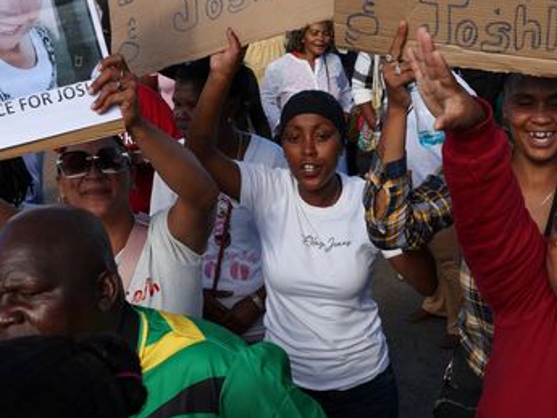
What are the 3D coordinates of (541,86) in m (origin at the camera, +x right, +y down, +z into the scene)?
(0.76, -0.35, 2.39)

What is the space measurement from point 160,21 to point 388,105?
28.9 inches

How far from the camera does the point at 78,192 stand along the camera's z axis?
110 inches

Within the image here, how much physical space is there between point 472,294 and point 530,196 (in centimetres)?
37

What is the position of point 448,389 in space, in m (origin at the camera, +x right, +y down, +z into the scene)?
(0.48, 0.52, 2.43)

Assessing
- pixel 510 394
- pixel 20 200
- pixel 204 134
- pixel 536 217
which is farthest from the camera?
pixel 20 200

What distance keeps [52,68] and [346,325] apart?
123 centimetres

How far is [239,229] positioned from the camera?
11.1ft

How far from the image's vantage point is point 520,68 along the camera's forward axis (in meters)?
2.14

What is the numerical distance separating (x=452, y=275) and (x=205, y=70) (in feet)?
5.10

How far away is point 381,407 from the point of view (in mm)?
2922

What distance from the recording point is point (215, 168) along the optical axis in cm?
296

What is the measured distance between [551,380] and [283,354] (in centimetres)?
65

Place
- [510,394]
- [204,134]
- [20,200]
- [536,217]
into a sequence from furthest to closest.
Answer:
1. [20,200]
2. [204,134]
3. [536,217]
4. [510,394]

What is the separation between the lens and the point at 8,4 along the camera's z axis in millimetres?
2422

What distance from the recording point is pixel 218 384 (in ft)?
6.24

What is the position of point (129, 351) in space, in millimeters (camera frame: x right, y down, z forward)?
(-270, 262, 1660)

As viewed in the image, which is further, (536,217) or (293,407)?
(536,217)

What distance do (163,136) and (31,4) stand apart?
0.50m

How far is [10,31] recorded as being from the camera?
2.43 metres

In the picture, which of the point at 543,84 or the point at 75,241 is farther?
the point at 543,84

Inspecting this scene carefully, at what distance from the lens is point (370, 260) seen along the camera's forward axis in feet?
9.57

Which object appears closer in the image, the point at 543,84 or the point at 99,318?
the point at 99,318
